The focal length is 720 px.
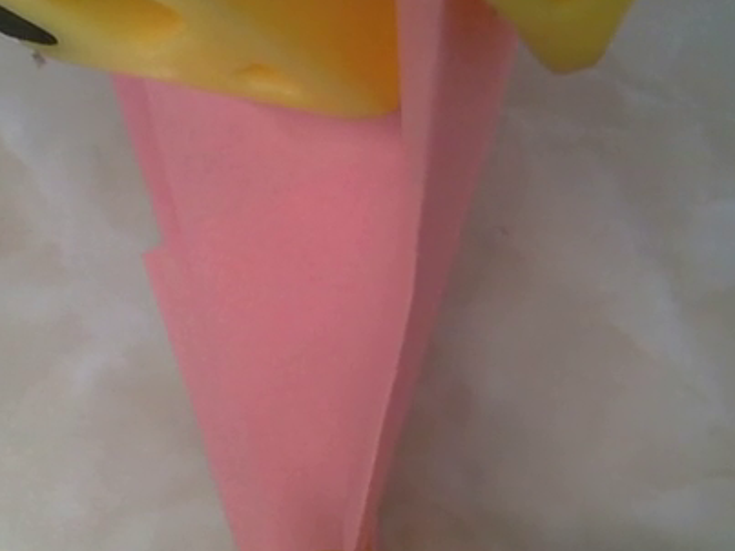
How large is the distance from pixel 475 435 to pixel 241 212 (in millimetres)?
49

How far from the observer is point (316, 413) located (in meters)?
0.103

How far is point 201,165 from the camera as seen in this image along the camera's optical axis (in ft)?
0.380

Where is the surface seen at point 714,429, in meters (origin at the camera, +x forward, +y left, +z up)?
(0.105, -0.051, -0.023)

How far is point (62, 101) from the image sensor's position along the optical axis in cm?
12.0

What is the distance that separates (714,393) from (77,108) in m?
0.110

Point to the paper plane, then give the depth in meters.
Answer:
(307, 349), 0.106 meters

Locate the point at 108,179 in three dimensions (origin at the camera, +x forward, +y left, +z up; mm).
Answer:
(116, 42, 16)

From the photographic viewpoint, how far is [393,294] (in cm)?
10.8

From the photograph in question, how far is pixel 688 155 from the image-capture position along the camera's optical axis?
11.6 centimetres

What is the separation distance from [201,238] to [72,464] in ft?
0.130

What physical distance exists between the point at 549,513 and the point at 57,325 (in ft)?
0.261

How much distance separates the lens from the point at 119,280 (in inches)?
4.40

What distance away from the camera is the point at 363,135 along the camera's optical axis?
0.116 m

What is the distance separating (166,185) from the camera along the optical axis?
11.5 cm
